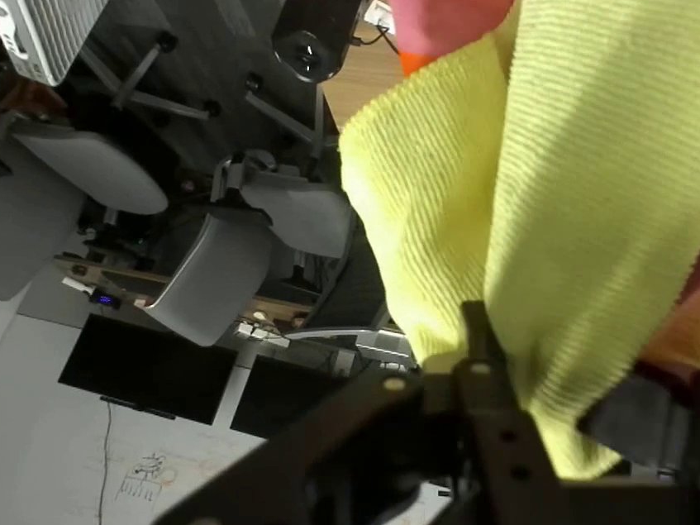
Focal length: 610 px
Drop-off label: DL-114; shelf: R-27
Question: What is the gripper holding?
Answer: The gripper is holding a yellow ribbed cloth.

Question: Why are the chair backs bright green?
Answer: They're grey, not green

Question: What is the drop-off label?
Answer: The drop-off label is DL-114.

Question: Quick one: the spot at (463,326) or the yellow cloth seen at (630,150), which is farther out from the camera?
Answer: spot at (463,326)

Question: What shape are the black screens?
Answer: Flat and rectangular

